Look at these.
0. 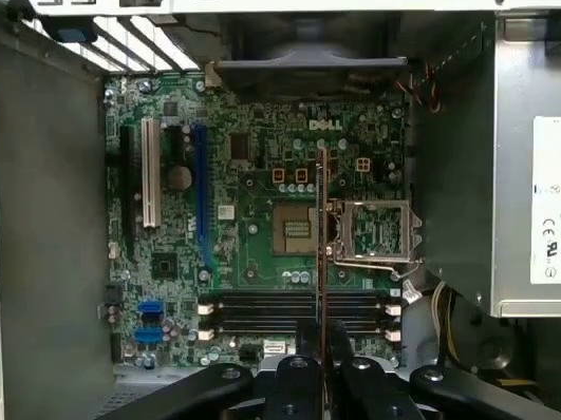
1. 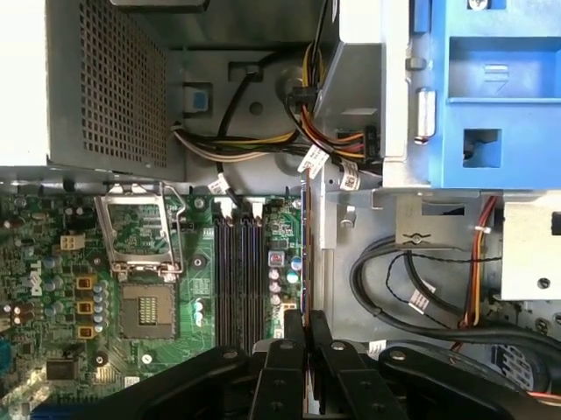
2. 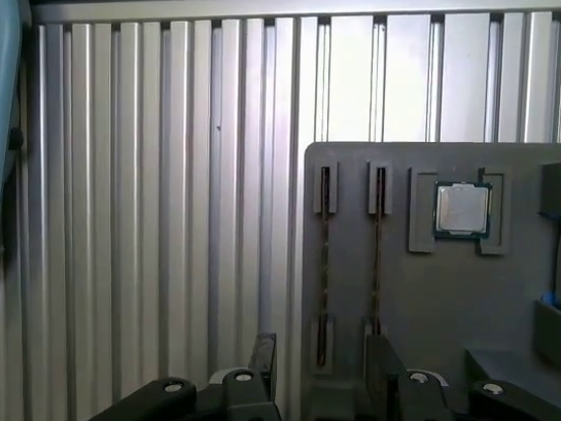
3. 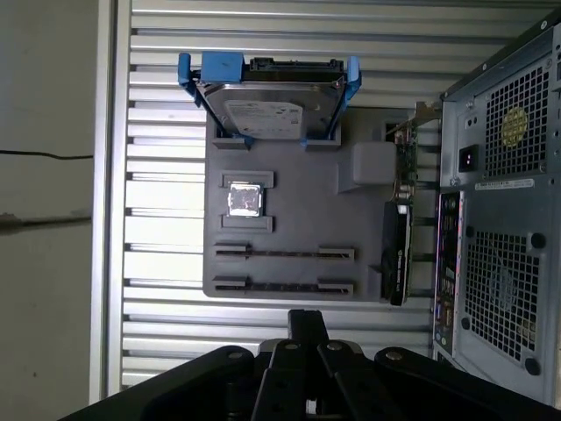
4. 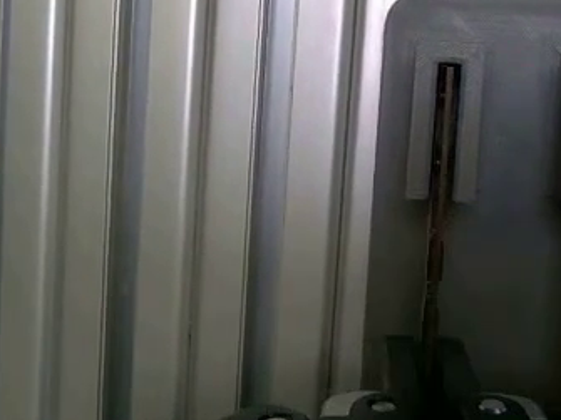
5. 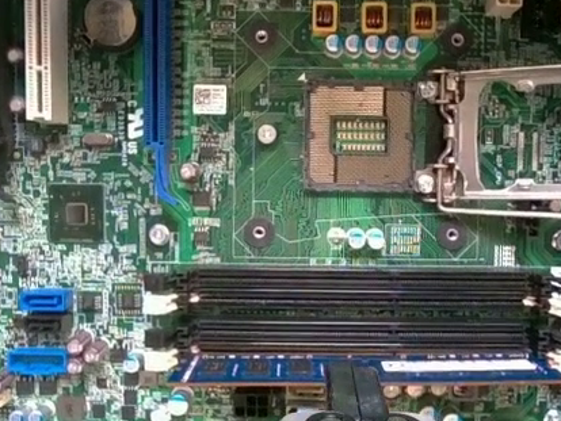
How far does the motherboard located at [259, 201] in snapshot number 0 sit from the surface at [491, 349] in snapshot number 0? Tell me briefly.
Roughly 9.2 in.
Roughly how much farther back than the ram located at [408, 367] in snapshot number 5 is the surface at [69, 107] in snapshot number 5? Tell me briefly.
My estimate is 1.2 in.
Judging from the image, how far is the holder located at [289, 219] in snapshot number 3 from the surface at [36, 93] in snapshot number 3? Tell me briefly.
About 51.1 in, straight-line.
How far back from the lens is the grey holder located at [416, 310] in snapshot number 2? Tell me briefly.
11.0 in.
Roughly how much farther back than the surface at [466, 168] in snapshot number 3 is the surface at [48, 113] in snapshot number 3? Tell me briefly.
About 34.7 in further away.
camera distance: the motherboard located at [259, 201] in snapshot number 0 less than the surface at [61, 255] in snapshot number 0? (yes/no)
no
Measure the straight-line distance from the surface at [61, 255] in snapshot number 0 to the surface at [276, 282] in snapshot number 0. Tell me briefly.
Somewhere around 6.3 in.
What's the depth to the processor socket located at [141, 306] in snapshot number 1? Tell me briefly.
Roughly 10.1 in.
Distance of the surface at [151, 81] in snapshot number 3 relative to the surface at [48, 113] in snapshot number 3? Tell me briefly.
Roughly 43.4 in in a straight line.
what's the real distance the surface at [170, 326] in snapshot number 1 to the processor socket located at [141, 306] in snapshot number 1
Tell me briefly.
That's roughly 1.0 in.
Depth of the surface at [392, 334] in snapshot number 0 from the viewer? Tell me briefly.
Its depth is about 12.8 in.
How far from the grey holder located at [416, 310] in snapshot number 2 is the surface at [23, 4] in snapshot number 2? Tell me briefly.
13.8 in
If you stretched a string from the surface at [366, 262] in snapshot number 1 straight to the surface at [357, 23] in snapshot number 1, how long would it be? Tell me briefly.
About 7.4 in.
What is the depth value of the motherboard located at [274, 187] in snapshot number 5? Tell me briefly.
I'd estimate 8.2 in.
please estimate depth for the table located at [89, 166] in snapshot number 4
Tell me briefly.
Approximately 7.3 in.
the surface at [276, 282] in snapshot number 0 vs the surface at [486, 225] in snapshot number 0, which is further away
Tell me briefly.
The surface at [276, 282] in snapshot number 0 sits farther back.
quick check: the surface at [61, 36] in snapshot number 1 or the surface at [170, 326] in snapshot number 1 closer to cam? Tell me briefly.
That would be the surface at [61, 36] in snapshot number 1.
